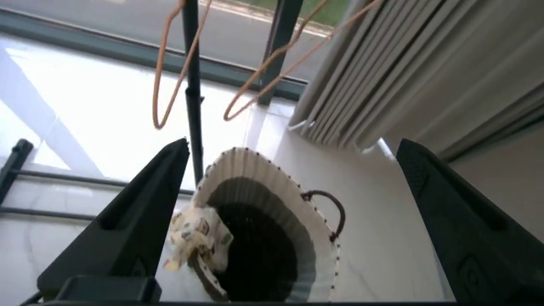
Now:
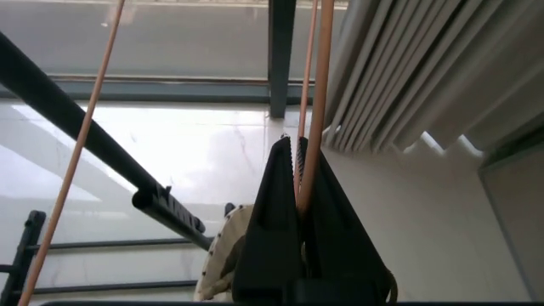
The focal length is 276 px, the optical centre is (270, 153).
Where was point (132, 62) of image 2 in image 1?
[145, 28]
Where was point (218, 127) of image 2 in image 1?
[210, 102]
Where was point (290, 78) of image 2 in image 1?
[280, 74]
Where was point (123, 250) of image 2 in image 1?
[105, 189]
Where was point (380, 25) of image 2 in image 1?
[360, 37]
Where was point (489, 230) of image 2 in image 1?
[417, 226]
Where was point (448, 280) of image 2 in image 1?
[380, 260]
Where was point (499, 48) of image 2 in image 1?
[439, 75]
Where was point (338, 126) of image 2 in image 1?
[313, 121]
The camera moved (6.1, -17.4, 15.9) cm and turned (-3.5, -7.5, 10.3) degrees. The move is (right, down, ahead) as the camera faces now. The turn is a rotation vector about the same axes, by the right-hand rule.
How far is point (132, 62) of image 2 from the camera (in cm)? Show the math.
Match in image 1: (145, 28)
Lens distortion: small
Corrected for the turn = (145, 28) rotated by (3.5, 7.5, -10.3) degrees = (163, 35)
Disparity in x = 163 - 132 = 31 px
Pixels from centre = 163 - 270 = -107 px
Depth = (focal length * move right - pixels from centre * move ahead) / disparity = (276 * 6.1 - (-107) * 15.9) / 31 = (1683.6 - (-1701.3)) / 31 = 3384.9 / 31 = 109.2 cm
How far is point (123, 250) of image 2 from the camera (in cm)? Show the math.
Match in image 1: (105, 189)
Lens distortion: small
Corrected for the turn = (105, 189) rotated by (3.5, 7.5, -10.3) degrees = (158, 194)
Disparity in y = 194 - 250 = -56 px
Pixels from centre = 194 - 153 = 41 px
Depth = (focal length * move down - pixels from centre * move ahead) / disparity = (276 * (-17.4) - 41 * 15.9) / (-56) = (-4802.4 - 651.9) / (-56) = -5454.3 / (-56) = 97.4 cm
